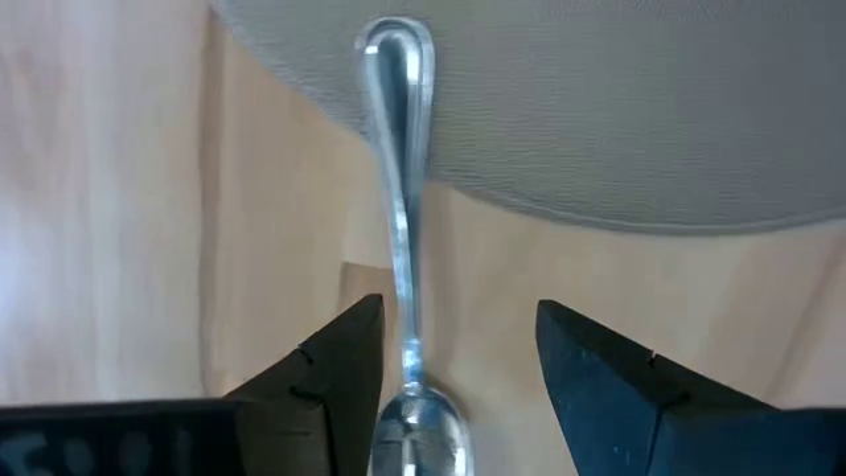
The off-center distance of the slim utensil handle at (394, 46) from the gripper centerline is 0.8 in to the left.
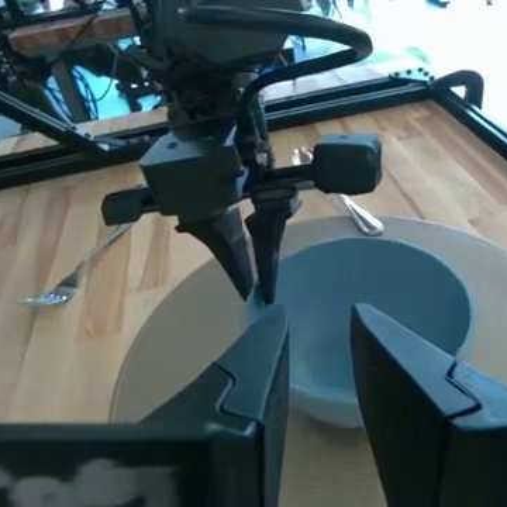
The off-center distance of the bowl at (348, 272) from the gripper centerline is 1.5 in to the right.
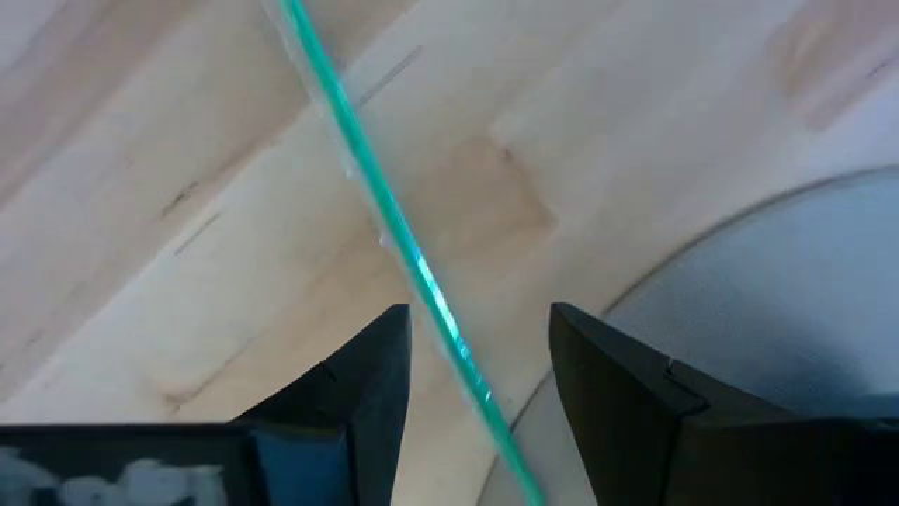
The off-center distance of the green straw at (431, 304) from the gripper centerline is 0.6 in to the left.
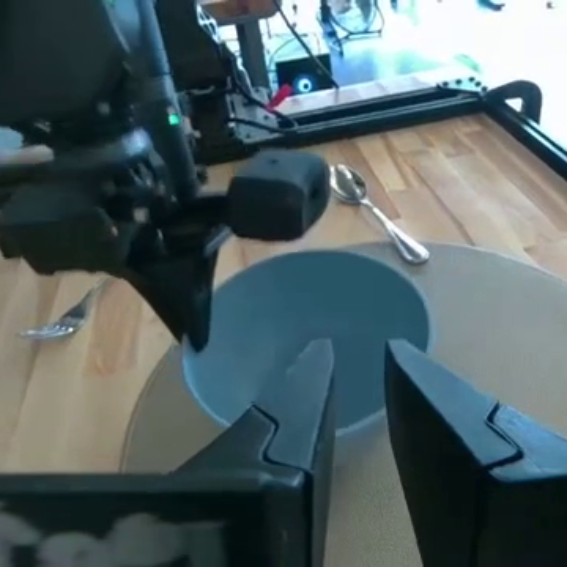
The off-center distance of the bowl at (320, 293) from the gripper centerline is 0.4 in to the left.
